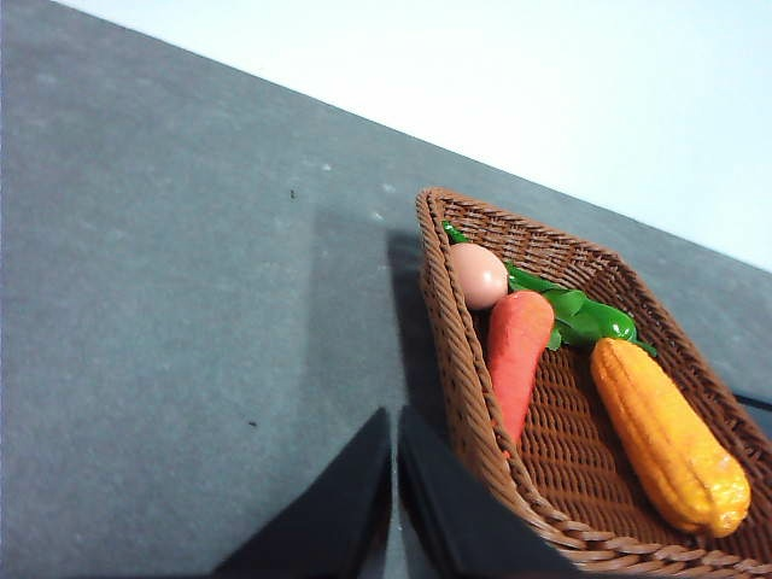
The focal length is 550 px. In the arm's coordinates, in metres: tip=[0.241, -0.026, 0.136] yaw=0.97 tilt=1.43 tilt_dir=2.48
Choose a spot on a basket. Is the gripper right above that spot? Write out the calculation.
Basket: at (567, 479)
Spot straight below the gripper: below the picture
Offset right in the picture: about 0.138 m
Offset up in the picture: about 0.112 m
Picture right, in the arm's axes = (cos(yaw), sin(yaw)) = (cos(0.97), sin(0.97)) = (0.565, 0.825)
Picture up, in the arm's axes = (-sin(yaw), cos(yaw)) = (-0.825, 0.565)
Move = offset right * picture right + offset up * picture up = 0.138 * (0.565, 0.825) + 0.112 * (-0.825, 0.565) = (-0.014, 0.177) m
Target = tip + move = (0.241, -0.026) + (-0.014, 0.177) = (0.227, 0.151) m
Distance to move = sqrt((-0.014)^2 + 0.177^2) = 0.178 m
Lined up (within 0.02 m)? 0.178 >= 0.02, so no
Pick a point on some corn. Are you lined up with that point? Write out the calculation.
Corn: at (695, 483)
Spot straight below the gripper: below the picture
Offset right in the picture: about 0.187 m
Offset up in the picture: about 0.098 m
Picture right, in the arm's axes = (cos(yaw), sin(yaw)) = (cos(0.97), sin(0.97)) = (0.565, 0.825)
Picture up, in the arm's axes = (-sin(yaw), cos(yaw)) = (-0.825, 0.565)
Move = offset right * picture right + offset up * picture up = 0.187 * (0.565, 0.825) + 0.098 * (-0.825, 0.565) = (0.025, 0.210) m
Target = tip + move = (0.241, -0.026) + (0.025, 0.210) = (0.266, 0.184) m
Distance to move = sqrt(0.025^2 + 0.210^2) = 0.211 m
Lined up (within 0.02 m)? 0.211 >= 0.02, so no
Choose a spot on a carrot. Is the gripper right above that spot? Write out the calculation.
Carrot: at (521, 316)
Spot straight below the gripper: below the picture
Offset right in the picture: about 0.107 m
Offset up in the picture: about 0.193 m
Picture right, in the arm's axes = (cos(yaw), sin(yaw)) = (cos(0.97), sin(0.97)) = (0.565, 0.825)
Picture up, in the arm's axes = (-sin(yaw), cos(yaw)) = (-0.825, 0.565)
Move = offset right * picture right + offset up * picture up = 0.107 * (0.565, 0.825) + 0.193 * (-0.825, 0.565) = (-0.099, 0.197) m
Target = tip + move = (0.241, -0.026) + (-0.099, 0.197) = (0.142, 0.171) m
Distance to move = sqrt((-0.099)^2 + 0.197^2) = 0.220 m
Lined up (within 0.02 m)? 0.220 >= 0.02, so no
